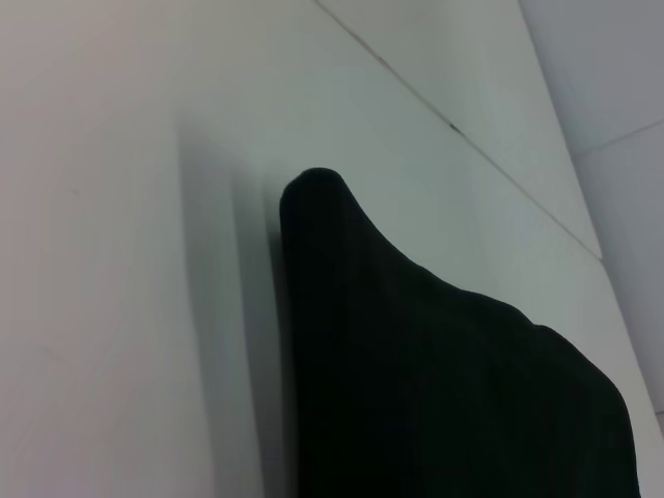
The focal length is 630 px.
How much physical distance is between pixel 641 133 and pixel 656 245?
0.148 m

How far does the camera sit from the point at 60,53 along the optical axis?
0.615 ft

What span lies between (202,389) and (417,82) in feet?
1.067

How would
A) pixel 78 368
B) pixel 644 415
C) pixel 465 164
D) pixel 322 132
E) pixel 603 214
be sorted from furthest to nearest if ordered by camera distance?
pixel 603 214
pixel 644 415
pixel 465 164
pixel 322 132
pixel 78 368

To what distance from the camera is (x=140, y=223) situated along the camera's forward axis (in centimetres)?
18.9

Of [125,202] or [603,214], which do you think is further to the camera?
[603,214]

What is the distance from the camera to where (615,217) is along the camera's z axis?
32.21 inches

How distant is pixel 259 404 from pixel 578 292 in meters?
0.507

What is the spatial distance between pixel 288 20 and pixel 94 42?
0.457 feet

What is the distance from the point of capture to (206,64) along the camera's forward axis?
247 millimetres

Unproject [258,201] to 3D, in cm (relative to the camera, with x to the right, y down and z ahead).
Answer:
(-2.5, -2.0, 24.2)

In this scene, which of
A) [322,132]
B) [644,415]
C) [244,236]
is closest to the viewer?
[244,236]

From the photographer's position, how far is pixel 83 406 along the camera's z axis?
0.503ft

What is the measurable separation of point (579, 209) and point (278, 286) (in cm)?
64.8

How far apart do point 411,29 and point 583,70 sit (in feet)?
1.650

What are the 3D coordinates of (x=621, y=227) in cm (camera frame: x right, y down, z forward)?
(37.8, -3.2, 81.1)

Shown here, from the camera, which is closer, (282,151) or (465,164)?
(282,151)

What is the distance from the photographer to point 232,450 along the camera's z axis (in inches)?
7.36

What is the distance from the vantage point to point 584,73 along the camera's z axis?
87.6 centimetres

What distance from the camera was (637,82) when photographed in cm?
83.1

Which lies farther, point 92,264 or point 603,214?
point 603,214

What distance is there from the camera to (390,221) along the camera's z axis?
335 millimetres

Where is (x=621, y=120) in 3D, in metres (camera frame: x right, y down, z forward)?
(0.388, -0.173, 0.834)
